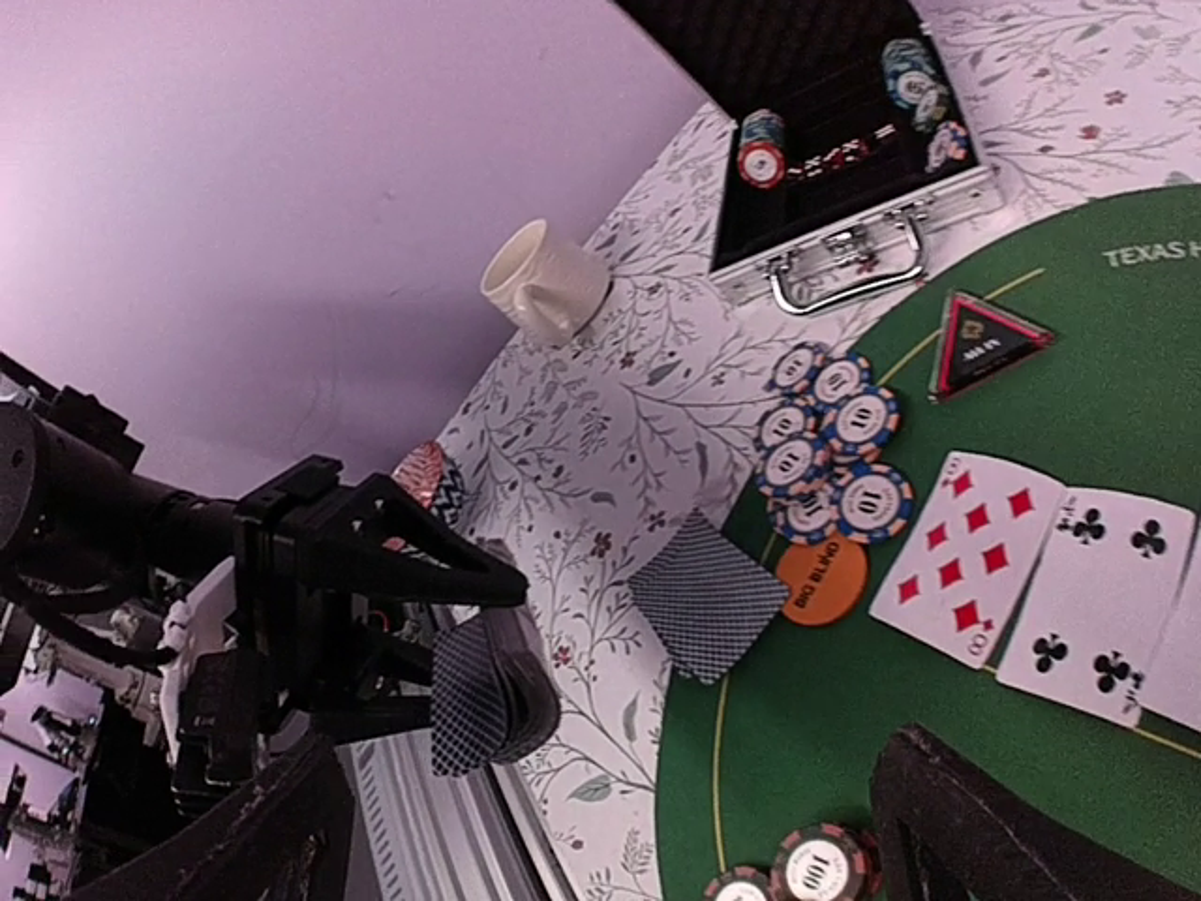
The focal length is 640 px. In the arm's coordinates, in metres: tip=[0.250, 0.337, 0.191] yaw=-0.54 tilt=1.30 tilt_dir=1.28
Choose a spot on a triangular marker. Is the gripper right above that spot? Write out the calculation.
Triangular marker: at (986, 338)
Where the gripper would land: (932, 828)
Gap right in the image ≈ 0.100 m
Gap up in the image ≈ 0.196 m
Image right, in the arm's axes = (cos(yaw), sin(yaw)) = (cos(-0.54), sin(-0.54)) = (0.858, -0.514)
Image up, in the arm's axes = (-sin(yaw), cos(yaw)) = (0.514, 0.858)
Move = gap right × image right + gap up × image up = 0.100 × (0.858, -0.514) + 0.196 × (0.514, 0.858) = (0.187, 0.117) m
New position = tip + move = (0.250, 0.337) + (0.187, 0.117) = (0.437, 0.454) m
Length of the move = √(0.187² + 0.117²) = 0.221 m
Lined up (within 0.02 m)? 0.221 ≥ 0.02, so no
